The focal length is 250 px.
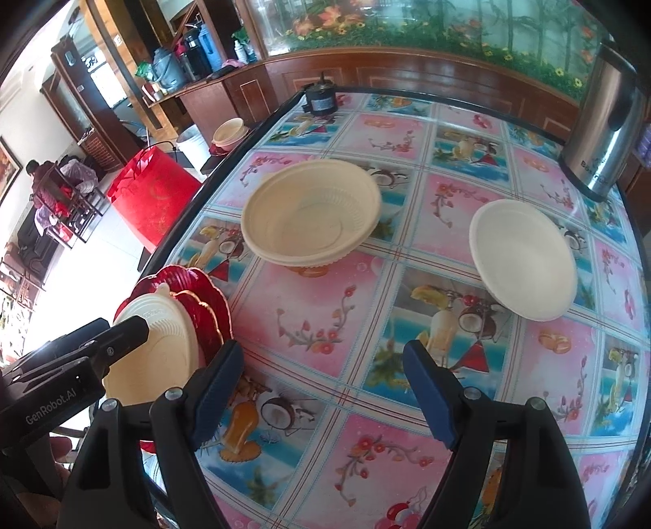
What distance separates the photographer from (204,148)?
4.874ft

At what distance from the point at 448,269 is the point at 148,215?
0.653 metres

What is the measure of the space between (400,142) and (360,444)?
393 mm

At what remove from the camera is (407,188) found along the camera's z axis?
0.289m

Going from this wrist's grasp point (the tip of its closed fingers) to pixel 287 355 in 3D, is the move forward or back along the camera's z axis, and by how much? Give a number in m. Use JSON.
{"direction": "forward", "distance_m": 0.095}

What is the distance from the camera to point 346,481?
0.159 m

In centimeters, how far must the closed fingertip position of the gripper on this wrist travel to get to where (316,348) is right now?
9.8

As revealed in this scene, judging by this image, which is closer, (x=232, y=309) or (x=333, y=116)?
(x=232, y=309)

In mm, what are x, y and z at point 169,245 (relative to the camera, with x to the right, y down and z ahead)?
(-232, -44, 325)

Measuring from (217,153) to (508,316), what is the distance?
1062 millimetres

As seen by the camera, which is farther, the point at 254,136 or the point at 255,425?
the point at 254,136

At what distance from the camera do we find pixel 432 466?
0.151 m

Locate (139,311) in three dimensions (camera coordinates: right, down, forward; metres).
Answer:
(-0.193, 0.038, 0.211)

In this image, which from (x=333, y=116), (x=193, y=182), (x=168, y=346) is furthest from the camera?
(x=193, y=182)

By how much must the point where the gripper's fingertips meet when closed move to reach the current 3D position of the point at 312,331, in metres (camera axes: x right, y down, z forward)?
(-0.011, 0.016, 0.101)

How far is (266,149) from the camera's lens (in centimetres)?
38.9

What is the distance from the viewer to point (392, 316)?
0.223 metres

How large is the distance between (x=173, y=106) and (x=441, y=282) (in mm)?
2173

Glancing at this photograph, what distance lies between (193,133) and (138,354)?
73.22 inches

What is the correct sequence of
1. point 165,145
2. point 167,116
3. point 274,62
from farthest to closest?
point 165,145 → point 167,116 → point 274,62

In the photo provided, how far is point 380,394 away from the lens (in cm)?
19.2

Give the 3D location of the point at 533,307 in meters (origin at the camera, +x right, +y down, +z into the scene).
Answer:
(0.214, 0.032, 0.187)

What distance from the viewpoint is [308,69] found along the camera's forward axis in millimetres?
930

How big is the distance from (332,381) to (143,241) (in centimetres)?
68.0

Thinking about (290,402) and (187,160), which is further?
(187,160)

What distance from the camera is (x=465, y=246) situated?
238mm

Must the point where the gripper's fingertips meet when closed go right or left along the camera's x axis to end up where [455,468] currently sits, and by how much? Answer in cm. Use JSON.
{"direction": "right", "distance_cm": 3.3}
